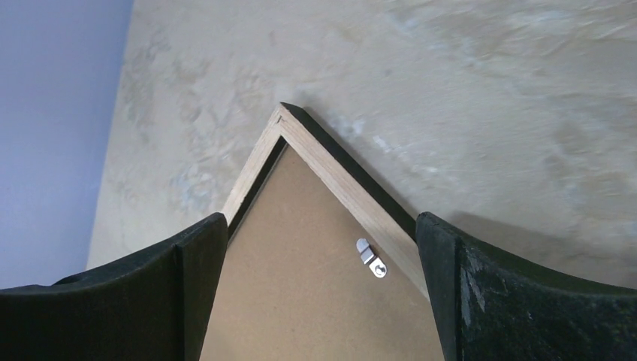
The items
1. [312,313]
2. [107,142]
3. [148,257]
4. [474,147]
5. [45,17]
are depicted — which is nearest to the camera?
[148,257]

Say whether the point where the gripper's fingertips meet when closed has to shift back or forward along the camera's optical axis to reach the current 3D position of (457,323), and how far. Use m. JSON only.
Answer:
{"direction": "back", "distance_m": 0.046}

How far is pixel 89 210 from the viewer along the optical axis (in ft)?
1.652

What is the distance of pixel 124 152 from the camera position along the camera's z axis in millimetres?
413

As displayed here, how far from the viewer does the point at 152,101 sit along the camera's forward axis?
1.191 feet

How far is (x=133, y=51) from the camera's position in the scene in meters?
0.399

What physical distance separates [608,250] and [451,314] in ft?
0.221

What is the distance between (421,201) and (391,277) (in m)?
0.045

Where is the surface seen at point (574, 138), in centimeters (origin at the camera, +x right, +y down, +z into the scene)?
(9.8, -1.9, 12.7)

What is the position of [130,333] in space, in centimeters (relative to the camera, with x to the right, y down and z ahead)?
(-4.5, 3.4, 7.5)

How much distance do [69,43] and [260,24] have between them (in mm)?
317

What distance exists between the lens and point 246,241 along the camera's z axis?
256mm

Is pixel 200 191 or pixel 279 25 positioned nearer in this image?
pixel 279 25

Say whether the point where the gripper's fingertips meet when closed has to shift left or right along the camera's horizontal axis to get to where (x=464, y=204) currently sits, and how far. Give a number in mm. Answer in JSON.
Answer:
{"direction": "right", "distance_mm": 67}

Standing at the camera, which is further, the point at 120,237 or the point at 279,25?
the point at 120,237

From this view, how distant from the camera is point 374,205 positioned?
172mm

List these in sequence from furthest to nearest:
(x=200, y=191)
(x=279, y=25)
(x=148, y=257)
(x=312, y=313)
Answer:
(x=200, y=191), (x=279, y=25), (x=312, y=313), (x=148, y=257)

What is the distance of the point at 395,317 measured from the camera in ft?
0.570

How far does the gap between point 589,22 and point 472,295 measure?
11.6cm

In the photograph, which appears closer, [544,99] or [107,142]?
[544,99]

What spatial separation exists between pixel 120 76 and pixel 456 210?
0.455 m

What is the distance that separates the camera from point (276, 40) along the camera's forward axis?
23.5cm

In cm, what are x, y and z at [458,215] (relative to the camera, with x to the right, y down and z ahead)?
(6.4, 1.4, 15.5)

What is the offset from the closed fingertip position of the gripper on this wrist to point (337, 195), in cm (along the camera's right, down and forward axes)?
(0.9, -1.0, 3.9)

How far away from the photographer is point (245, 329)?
25.6 centimetres

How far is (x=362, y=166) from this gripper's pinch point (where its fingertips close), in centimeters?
5.3

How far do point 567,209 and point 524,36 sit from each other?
0.245ft
